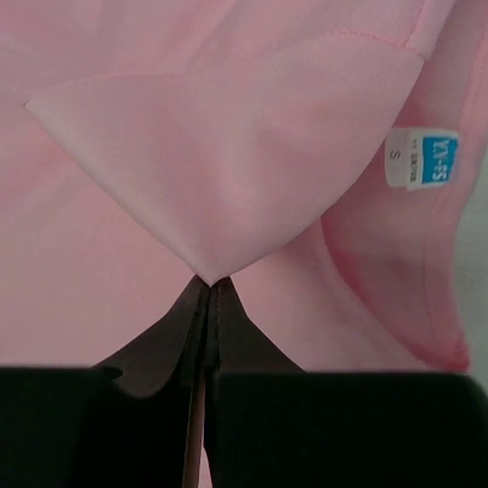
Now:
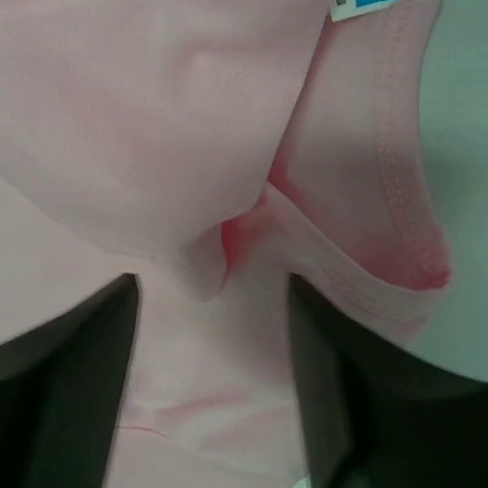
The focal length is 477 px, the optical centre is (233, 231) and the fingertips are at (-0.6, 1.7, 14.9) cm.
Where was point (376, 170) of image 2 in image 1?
[419, 283]
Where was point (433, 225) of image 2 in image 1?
[459, 327]
